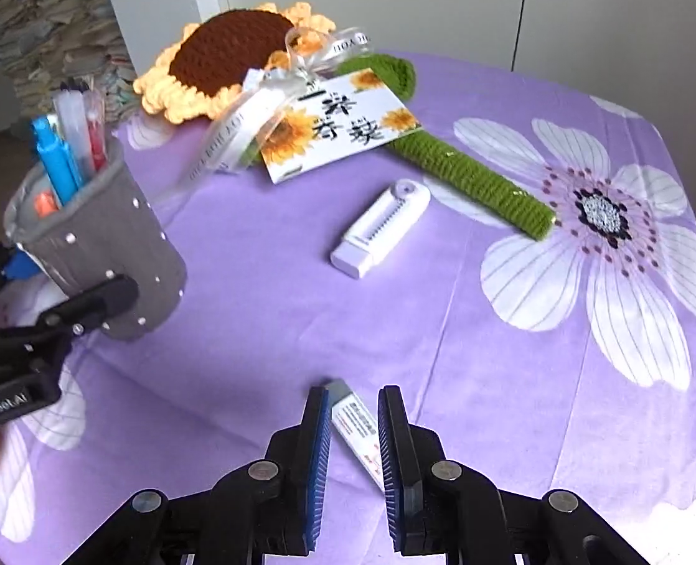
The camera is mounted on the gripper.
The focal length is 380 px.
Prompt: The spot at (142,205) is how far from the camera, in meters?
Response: 0.16 meters

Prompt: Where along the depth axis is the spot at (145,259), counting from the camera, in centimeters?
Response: 17 centimeters

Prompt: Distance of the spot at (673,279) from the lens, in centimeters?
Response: 20 centimeters

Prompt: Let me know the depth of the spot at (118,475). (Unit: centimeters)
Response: 15 centimeters

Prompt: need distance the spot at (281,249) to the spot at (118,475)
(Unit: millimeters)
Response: 159 millimeters

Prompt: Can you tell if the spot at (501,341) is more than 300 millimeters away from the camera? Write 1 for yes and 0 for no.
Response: 0

